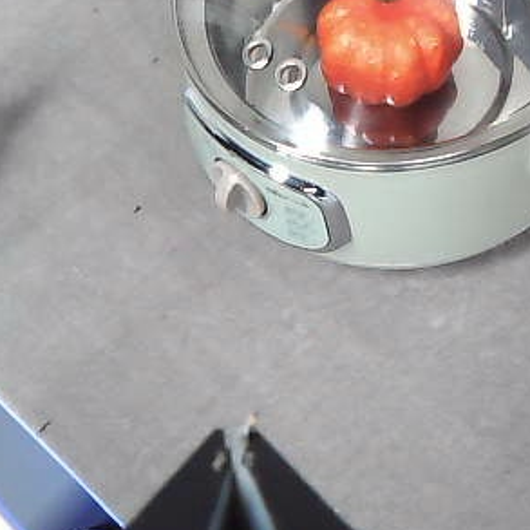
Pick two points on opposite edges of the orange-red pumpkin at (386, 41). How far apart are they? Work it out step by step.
Real span ≈ 7.9 cm
Endpoints: (317, 43), (462, 39)
Span in pixels = √((462 − 317)² + (43 − 39)²) = 145 px
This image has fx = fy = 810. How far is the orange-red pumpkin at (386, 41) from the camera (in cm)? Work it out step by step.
Depth = focal length × real span / span in pixels = 810 × 7.9 / 145 = 44.1 cm
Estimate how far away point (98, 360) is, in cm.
52.0
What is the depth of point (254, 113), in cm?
41.3
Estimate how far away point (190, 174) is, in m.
0.560
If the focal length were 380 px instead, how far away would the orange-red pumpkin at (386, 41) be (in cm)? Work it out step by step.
Depth = focal length × real span / span in pixels = 380 × 7.9 / 145 = 20.7 cm
